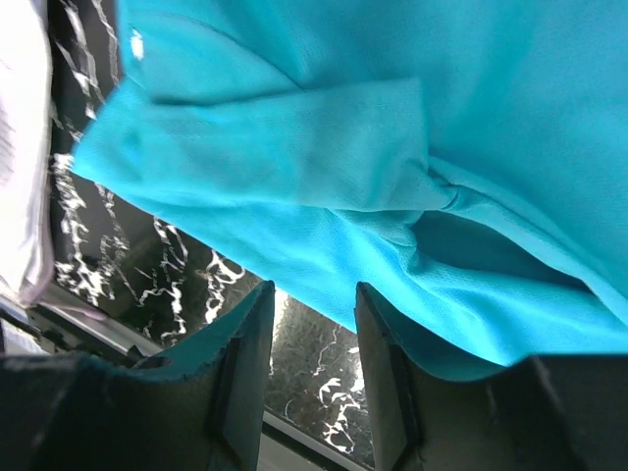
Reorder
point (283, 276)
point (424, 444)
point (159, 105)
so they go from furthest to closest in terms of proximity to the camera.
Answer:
point (283, 276) > point (159, 105) > point (424, 444)

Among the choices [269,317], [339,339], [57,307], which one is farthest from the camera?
[57,307]

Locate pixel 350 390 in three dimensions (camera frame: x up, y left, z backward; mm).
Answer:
(-111, -24, -282)

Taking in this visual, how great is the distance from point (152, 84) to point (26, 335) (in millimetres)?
380

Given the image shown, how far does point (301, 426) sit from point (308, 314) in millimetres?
134

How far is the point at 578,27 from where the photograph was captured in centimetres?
12.8

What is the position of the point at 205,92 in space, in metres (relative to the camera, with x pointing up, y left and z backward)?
(0.069, 0.053, -0.180)

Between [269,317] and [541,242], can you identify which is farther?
[541,242]

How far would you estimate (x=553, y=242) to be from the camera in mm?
154

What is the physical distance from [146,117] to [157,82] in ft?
0.059

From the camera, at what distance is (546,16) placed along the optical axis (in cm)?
12.9

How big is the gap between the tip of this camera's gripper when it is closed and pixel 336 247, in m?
0.062

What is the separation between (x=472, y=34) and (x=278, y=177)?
0.093m

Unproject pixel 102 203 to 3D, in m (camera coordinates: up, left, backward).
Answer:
(0.027, 0.161, -0.285)

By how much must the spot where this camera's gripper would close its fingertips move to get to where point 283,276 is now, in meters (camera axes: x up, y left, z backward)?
(-0.003, 0.019, -0.084)

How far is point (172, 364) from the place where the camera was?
71mm

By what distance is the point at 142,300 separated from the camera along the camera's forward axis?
12.99 inches

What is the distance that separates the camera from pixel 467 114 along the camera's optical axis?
149 millimetres

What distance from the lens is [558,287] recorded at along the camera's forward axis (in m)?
0.170

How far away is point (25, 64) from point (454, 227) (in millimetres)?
272

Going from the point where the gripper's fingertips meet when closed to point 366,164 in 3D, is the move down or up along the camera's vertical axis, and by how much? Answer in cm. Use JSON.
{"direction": "up", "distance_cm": 4.8}

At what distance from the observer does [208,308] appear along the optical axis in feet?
0.982

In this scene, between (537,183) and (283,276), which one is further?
(283,276)

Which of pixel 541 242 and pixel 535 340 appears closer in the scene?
pixel 541 242

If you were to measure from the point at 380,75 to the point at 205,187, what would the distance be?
10.0cm

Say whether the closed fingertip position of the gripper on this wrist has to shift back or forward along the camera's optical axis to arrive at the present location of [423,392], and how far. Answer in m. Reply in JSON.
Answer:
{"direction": "back", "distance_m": 0.095}

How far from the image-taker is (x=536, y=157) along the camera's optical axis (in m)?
0.152
